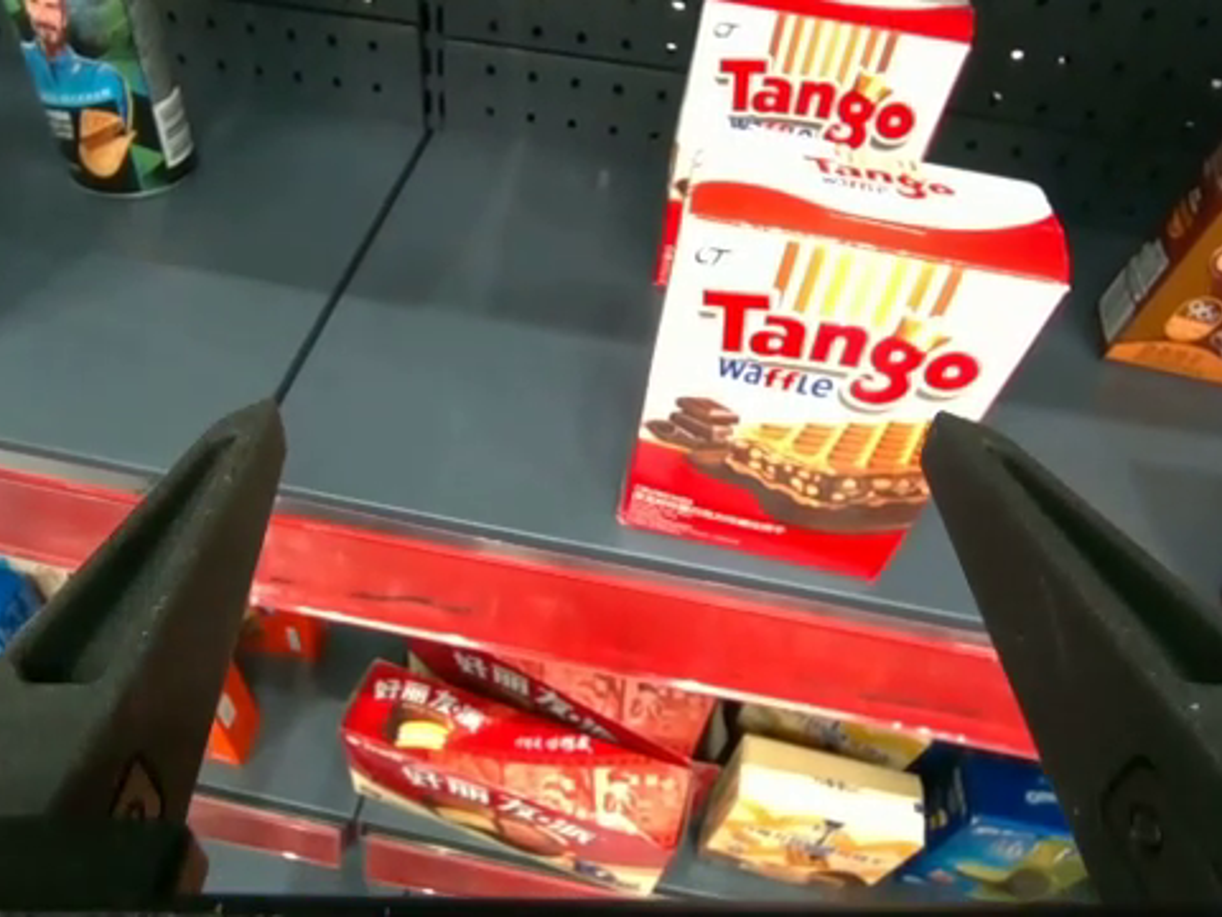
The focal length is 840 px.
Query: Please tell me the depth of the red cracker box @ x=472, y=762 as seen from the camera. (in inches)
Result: 23.0 in
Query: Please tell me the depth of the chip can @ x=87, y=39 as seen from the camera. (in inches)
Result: 14.9 in
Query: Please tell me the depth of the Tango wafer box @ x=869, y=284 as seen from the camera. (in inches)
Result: 8.8 in
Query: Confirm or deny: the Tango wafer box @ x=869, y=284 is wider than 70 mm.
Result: yes
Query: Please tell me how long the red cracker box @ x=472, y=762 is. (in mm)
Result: 247 mm
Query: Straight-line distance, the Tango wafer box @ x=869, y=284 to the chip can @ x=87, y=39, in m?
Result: 0.367 m
